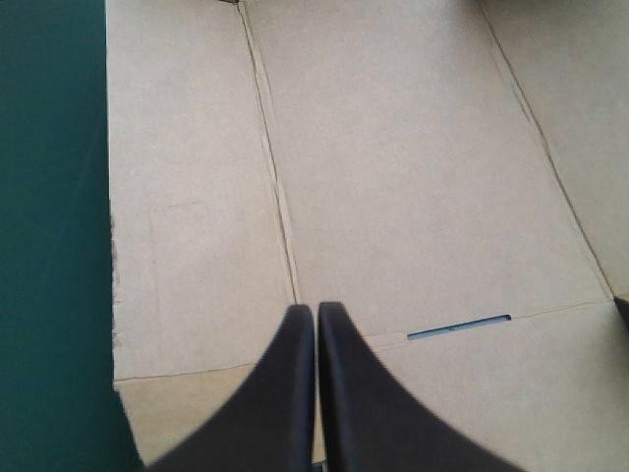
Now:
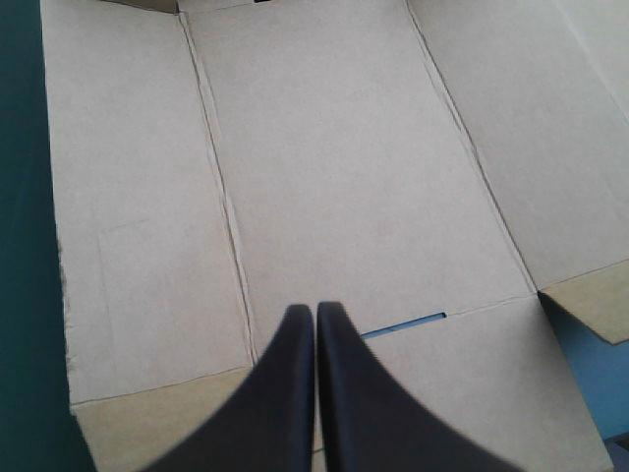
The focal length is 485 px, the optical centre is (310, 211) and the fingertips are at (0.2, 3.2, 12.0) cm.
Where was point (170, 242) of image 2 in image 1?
[220, 225]
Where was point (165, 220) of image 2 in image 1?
[217, 203]
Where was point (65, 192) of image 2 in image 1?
[120, 169]
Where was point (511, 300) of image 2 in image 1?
[584, 305]
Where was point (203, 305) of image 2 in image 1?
[252, 290]
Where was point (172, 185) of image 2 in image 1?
[225, 169]
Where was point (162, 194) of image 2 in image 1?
[215, 177]
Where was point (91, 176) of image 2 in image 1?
[147, 155]
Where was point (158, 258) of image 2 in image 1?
[208, 240]
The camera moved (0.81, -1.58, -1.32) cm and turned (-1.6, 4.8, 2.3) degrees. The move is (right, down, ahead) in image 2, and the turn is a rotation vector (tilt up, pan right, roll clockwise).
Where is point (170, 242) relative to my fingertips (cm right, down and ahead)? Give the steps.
In image 1: (220, 225)
Lens distortion: small
Corrected for the turn = (220, 225) rotated by (1.6, -4.8, -2.3) degrees = (178, 216)
Shift in y = 216 - 242 = -26 px
Pixels from centre = 216 - 211 = 5 px
Depth = (focal length * move down - pixels from centre * move ahead) / shift = (485 * (-1.58) - 5 * (-1.32)) / (-26) = (-766.3 - (-6.6)) / (-26) = -759.7 / (-26) = 29.2 cm
Right of the camera = (x - centre x) * depth / focal length = (170 - 310) * 29.2 / 485 = -8.4 cm
Down from the camera = (y - centre y) * depth / focal length = (242 - 211) * 29.2 / 485 = 1.9 cm
Offset = (right, down, depth) - fingertips = (-8.4, 1.9, 29.2) - (0.2, 3.2, 12.0) = (-8.6, -1.3, 17.2) cm
Would closing now pinch that exact spot? no
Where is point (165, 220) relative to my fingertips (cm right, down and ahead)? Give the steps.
In image 1: (217, 203)
Lens distortion: small
Corrected for the turn = (217, 203) rotated by (1.6, -4.8, -2.3) degrees = (173, 194)
Shift in y = 194 - 220 = -26 px
Pixels from centre = 194 - 211 = -17 px
Depth = (focal length * move down - pixels from centre * move ahead) / shift = (485 * (-1.58) - (-17) * (-1.32)) / (-26) = (-766.3 - 22.44) / (-26) = -788.74 / (-26) = 30.3 cm
Right of the camera = (x - centre x) * depth / focal length = (165 - 310) * 30.3 / 485 = -9.1 cm
Down from the camera = (y - centre y) * depth / focal length = (220 - 211) * 30.3 / 485 = 0.6 cm
Offset = (right, down, depth) - fingertips = (-9.1, 0.6, 30.3) - (0.2, 3.2, 12.0) = (-9.3, -2.6, 18.3) cm
Would closing now pinch that exact spot? no
